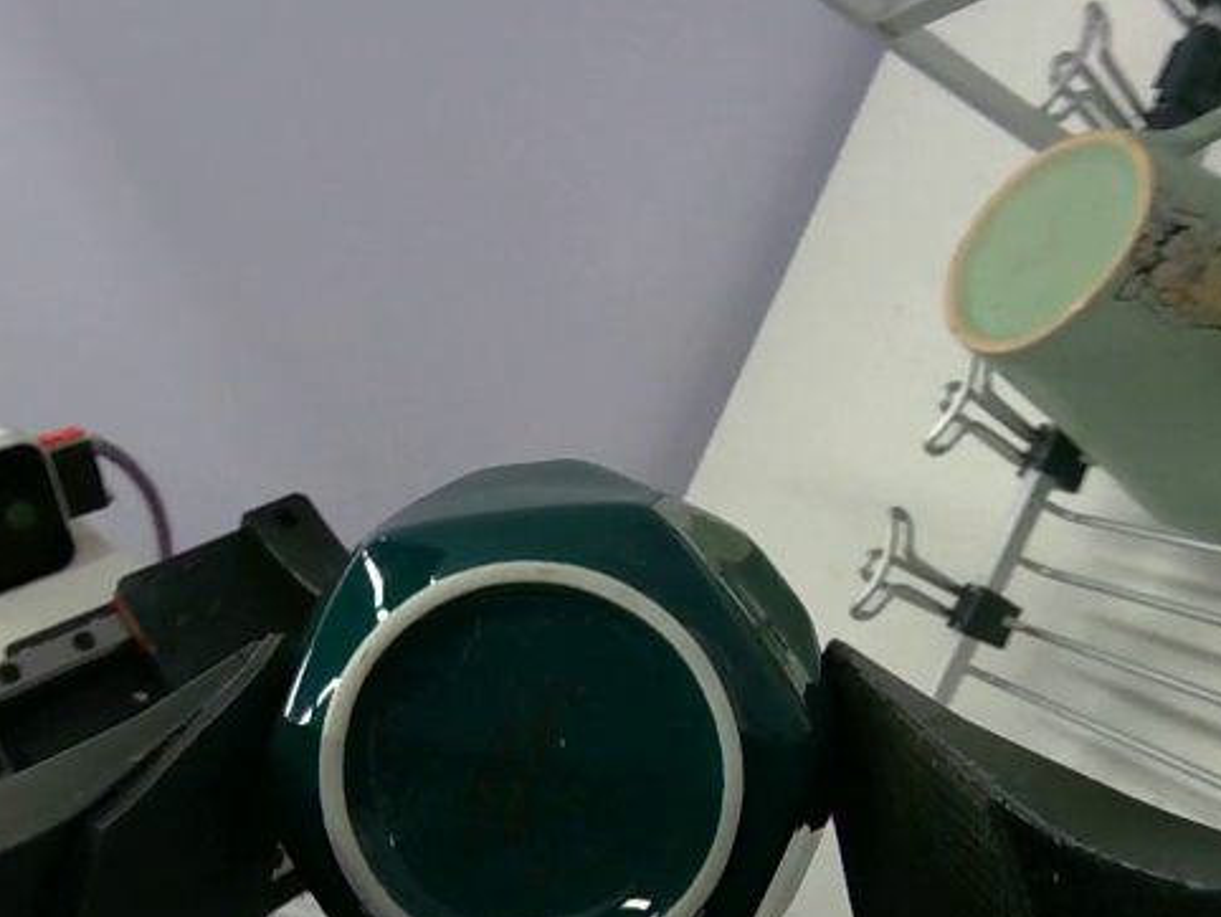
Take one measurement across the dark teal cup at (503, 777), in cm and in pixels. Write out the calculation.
Physical size ≈ 6.0 cm
Endpoints: (284, 835), (818, 695)
Size in the image = sqrt((818 - 284)^2 + (835 - 695)^2) = 552 px
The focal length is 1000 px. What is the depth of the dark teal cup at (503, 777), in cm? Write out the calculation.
Distance = focal length * physical size / size in the image = 1000 * 6.0 / 552 = 10.9 cm
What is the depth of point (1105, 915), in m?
0.064
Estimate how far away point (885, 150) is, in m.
0.730
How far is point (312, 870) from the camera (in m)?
0.106
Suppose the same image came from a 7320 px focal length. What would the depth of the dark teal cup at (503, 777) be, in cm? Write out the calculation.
Distance = focal length * physical size / size in the image = 7320 * 6.0 / 552 = 79.6 cm
